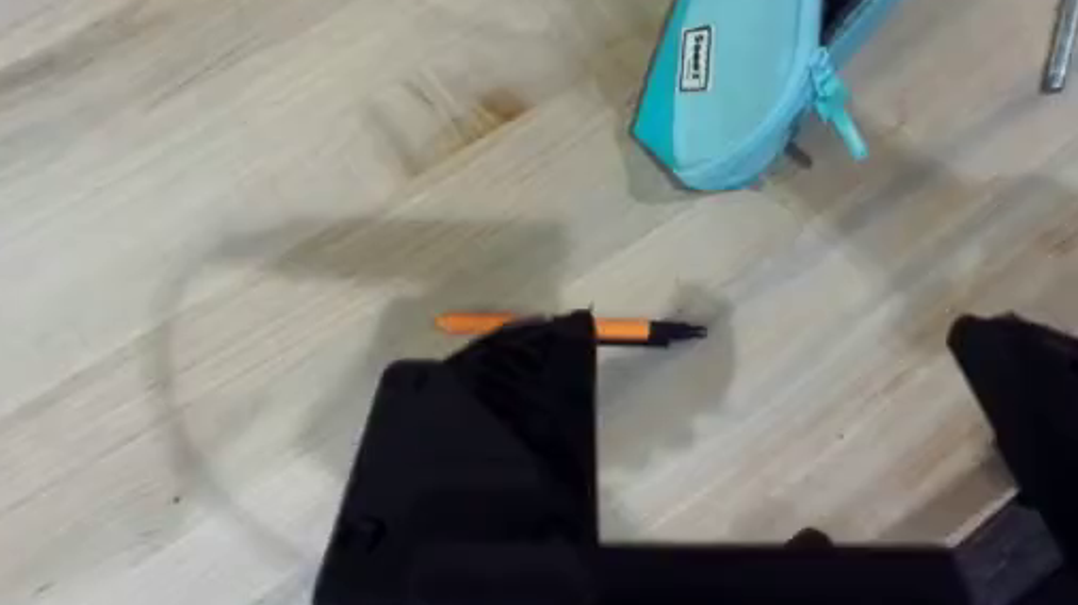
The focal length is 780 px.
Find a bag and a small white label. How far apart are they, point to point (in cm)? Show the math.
Bag: pixel (782, 7), depth ≈ 36.0 cm
Small white label: pixel (697, 39), depth ≈ 39.6 cm
Difference in the image plane ≈ 3.5 cm
Depth difference = 39.6 − 36.0 = 3.6 cm
Distance = √(difference in the image plane² + depth difference²) = √(3.5² + 3.6²) = 5.0 cm
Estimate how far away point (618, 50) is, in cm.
43.2
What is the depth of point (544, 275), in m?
0.420
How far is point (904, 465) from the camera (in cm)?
47.2
